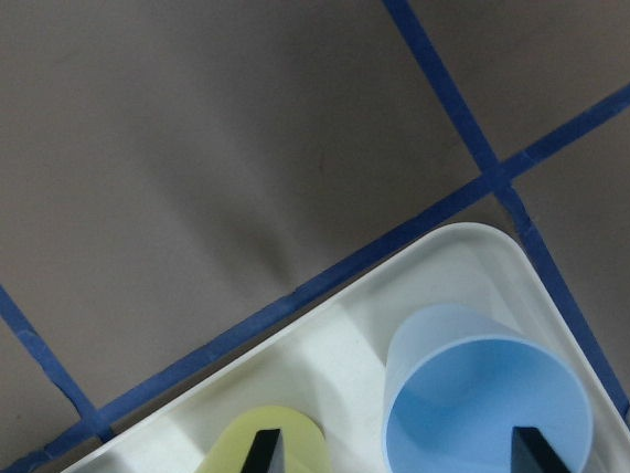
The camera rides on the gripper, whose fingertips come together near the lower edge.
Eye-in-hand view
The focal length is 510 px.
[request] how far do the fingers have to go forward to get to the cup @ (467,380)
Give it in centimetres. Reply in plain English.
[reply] 10 cm more.
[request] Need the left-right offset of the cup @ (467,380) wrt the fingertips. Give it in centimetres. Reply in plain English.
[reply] Should be 4 cm right.
